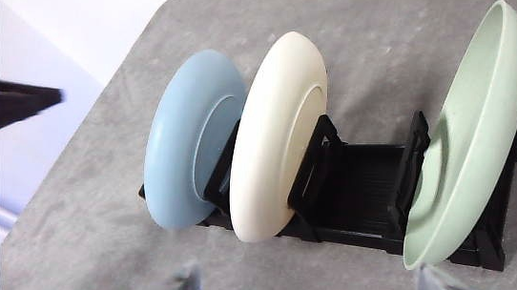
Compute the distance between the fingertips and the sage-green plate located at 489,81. 161 mm.
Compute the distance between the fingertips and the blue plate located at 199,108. 308 mm.
